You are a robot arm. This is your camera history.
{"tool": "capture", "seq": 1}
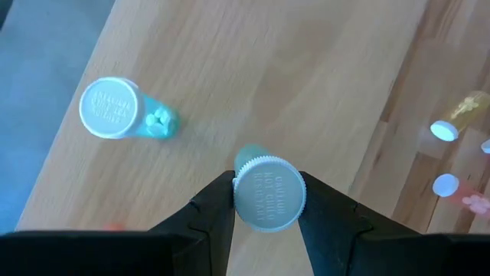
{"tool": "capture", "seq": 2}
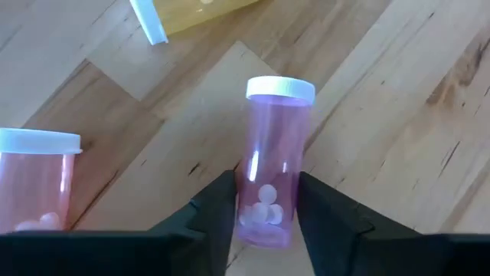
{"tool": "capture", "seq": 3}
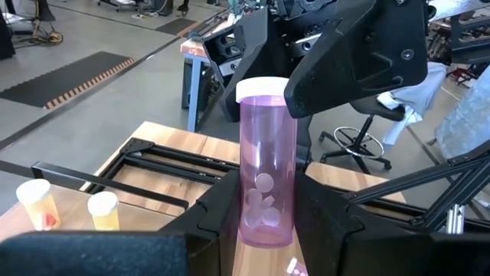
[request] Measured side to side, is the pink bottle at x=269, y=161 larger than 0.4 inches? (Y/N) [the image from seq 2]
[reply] Y
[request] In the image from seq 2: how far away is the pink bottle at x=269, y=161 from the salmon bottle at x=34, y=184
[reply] Approximately 3.3 inches
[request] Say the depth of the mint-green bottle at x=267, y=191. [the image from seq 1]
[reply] Approximately 3.5 inches
